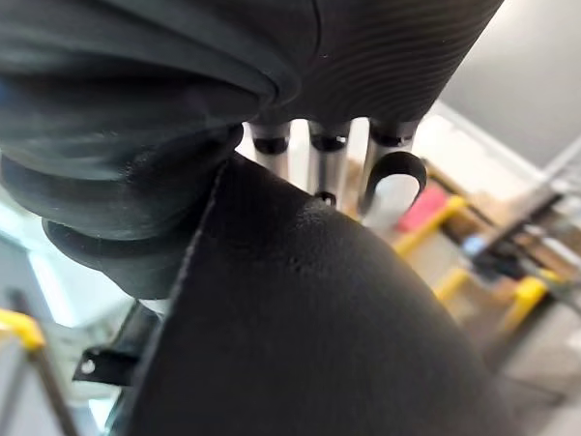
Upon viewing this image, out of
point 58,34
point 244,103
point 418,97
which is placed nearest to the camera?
point 58,34

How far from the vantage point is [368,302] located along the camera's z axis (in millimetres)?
61

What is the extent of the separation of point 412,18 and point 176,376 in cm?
7.6

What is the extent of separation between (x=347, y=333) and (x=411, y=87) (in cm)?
6.6

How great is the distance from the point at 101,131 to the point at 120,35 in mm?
13

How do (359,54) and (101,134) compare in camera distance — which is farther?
(359,54)

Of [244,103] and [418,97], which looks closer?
[244,103]

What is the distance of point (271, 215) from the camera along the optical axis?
6.6 cm

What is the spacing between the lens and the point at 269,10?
46 mm

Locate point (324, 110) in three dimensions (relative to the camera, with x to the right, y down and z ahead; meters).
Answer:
(0.010, -0.032, 0.090)

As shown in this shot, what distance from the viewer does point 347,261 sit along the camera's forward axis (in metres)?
0.067

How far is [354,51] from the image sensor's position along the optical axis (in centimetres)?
6.7

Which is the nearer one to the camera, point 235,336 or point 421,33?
point 235,336

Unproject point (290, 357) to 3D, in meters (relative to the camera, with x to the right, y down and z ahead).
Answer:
(0.000, 0.022, 0.045)

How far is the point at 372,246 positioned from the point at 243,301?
1.64 inches

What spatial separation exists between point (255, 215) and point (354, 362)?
0.114 feet

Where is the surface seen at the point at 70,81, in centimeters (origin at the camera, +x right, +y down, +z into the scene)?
(-2.9, -1.8, 3.8)

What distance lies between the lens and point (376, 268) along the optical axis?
7.1 centimetres

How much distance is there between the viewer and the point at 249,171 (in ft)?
0.248

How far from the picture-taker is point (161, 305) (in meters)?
0.083

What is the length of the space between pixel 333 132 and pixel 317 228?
5.6cm

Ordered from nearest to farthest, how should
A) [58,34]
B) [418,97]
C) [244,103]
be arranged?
[58,34] → [244,103] → [418,97]

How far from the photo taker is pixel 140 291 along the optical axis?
0.252ft
